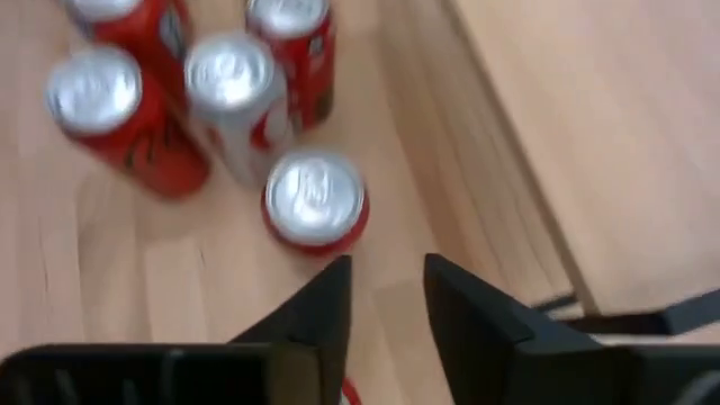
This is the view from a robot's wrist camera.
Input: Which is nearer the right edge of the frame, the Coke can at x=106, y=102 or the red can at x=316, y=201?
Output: The red can.
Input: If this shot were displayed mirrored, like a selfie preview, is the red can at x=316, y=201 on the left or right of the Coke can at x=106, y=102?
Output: Left.
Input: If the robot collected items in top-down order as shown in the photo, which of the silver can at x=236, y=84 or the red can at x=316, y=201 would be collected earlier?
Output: The silver can.
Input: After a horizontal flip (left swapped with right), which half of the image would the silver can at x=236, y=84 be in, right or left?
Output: Right.
